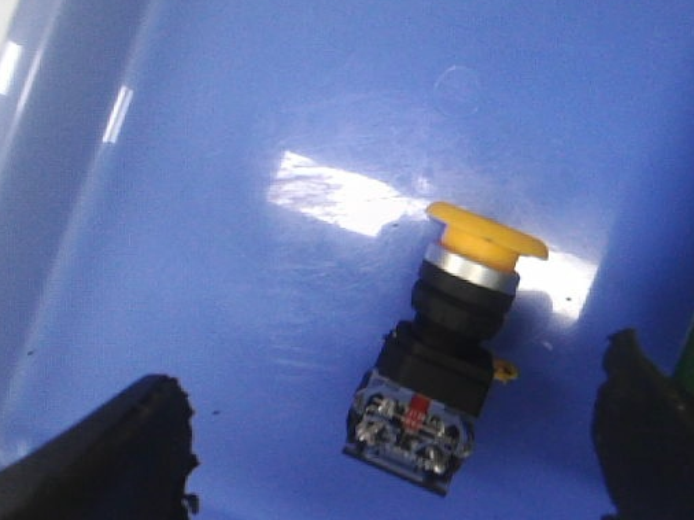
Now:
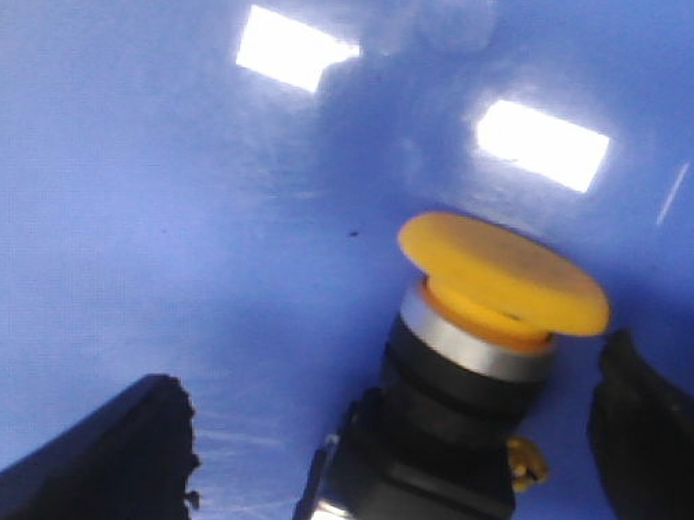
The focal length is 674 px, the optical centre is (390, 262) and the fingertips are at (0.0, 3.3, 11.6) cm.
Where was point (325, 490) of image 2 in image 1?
[375, 370]
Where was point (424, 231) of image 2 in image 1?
[441, 205]
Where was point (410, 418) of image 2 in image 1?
[429, 317]
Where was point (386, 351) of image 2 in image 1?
[415, 286]
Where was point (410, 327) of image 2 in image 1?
[432, 262]
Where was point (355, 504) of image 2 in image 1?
[394, 374]
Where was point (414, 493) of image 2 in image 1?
[430, 363]
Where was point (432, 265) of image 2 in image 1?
[445, 218]
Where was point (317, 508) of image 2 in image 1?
[371, 379]
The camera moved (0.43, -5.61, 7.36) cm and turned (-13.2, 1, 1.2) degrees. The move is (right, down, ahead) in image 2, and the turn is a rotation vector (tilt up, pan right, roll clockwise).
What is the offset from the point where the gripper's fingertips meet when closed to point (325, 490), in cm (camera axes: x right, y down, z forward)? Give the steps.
In image 1: (375, 370)
Lens distortion: small
Corrected for the turn = (375, 370) rotated by (13.2, -1, -1.2) degrees = (364, 214)
Disparity in y = 214 - 490 = -276 px
Pixels from centre = 214 - 262 = -48 px
Depth = (focal length × move down - pixels from centre × move ahead) / disparity = (674 × (-5.61) - (-48) × 7.36) / (-276) = (-3781.14 - (-353.28)) / (-276) = -3427.86 / (-276) = 12.4 cm
Right of the camera = (x - centre x) × depth / focal length = (325 - 390) × 12.4 / 674 = -1.2 cm
Down from the camera = (y - centre y) × depth / focal length = (490 - 262) × 12.4 / 674 = 4.2 cm
From the fingertips = (right, down, depth) - fingertips = (-1.2, 4.2, 12.4) - (0.0, 3.3, 11.6) = (-1.2, 0.9, 0.8) cm
If I closed now, would that point be between the fingertips? maybe
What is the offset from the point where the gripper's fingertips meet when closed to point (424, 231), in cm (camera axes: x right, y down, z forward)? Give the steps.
In image 1: (441, 205)
Lens distortion: small
Corrected for the turn = (441, 205) rotated by (13.2, -1, -1.2) degrees = (428, 42)
Disparity in y = 42 - 231 = -189 px
Pixels from centre = 42 - 262 = -220 px
Depth = (focal length × move down - pixels from centre × move ahead) / disparity = (674 × (-5.61) - (-220) × 7.36) / (-189) = (-3781.14 - (-1619.2)) / (-189) = -2161.94 / (-189) = 11.4 cm
Right of the camera = (x - centre x) × depth / focal length = (424 - 390) × 11.4 / 674 = 0.6 cm
Down from the camera = (y - centre y) × depth / focal length = (231 - 262) × 11.4 / 674 = -0.5 cm
From the fingertips = (right, down, depth) - fingertips = (0.6, -0.5, 11.4) - (0.0, 3.3, 11.6) = (0.6, -3.8, -0.2) cm
If I closed now, would that point be between the fingertips? no
